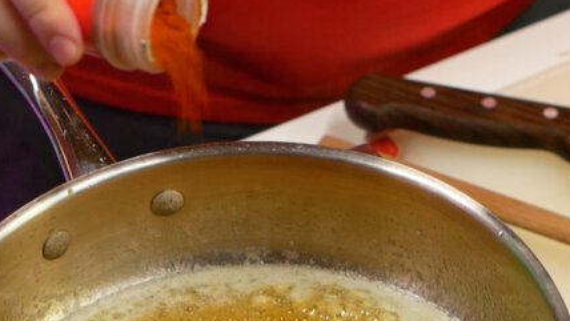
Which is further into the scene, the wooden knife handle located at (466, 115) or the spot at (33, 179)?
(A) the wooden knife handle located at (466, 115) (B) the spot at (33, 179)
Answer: B
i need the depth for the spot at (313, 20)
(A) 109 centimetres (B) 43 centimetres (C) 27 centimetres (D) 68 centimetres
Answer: A
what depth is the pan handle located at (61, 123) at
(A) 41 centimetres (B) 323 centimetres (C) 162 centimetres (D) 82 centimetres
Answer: D
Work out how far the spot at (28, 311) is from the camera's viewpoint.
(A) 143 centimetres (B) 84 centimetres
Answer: B
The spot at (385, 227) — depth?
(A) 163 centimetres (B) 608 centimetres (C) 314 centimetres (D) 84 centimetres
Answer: D
